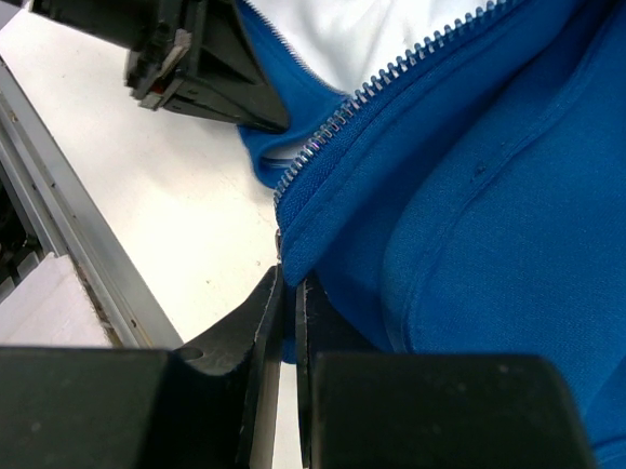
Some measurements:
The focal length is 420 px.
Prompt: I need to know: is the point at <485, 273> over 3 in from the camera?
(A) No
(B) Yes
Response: B

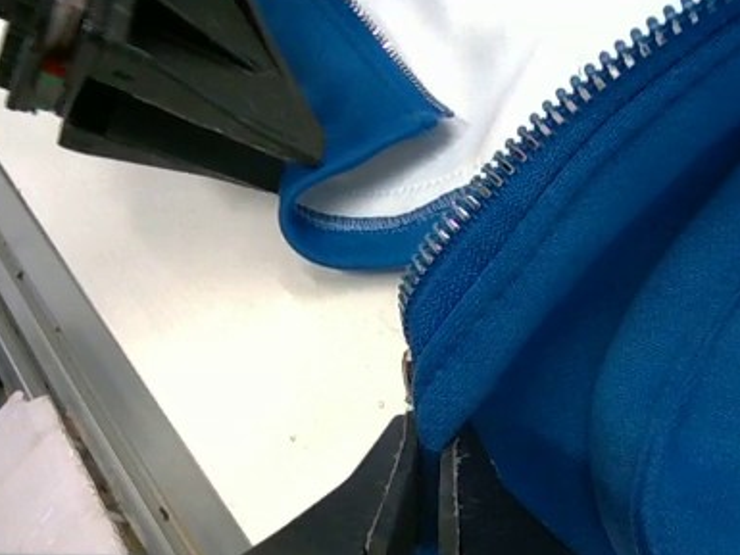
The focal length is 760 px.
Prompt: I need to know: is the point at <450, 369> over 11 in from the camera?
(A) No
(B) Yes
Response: A

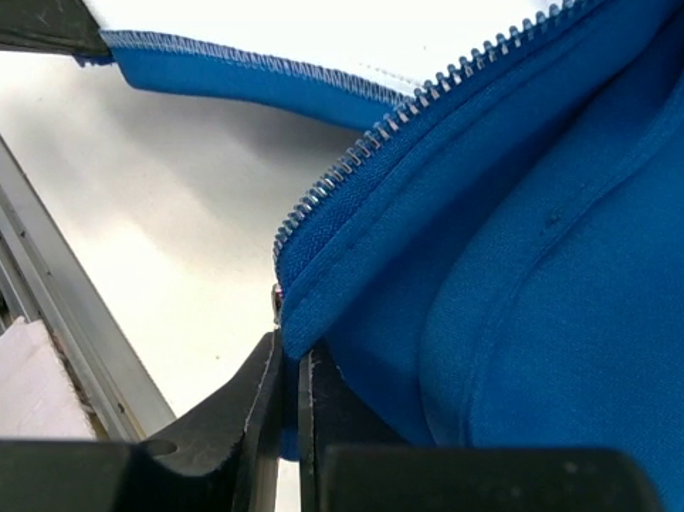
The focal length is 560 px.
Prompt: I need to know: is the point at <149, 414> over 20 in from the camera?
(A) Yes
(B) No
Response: B

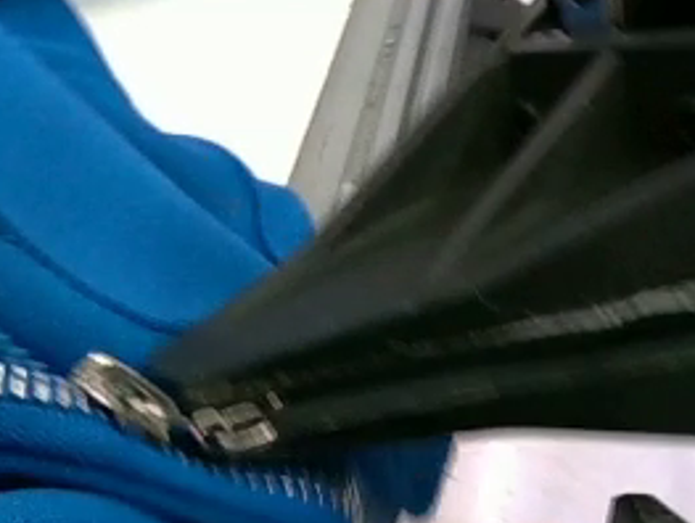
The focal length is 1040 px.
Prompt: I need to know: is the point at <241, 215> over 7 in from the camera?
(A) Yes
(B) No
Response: A

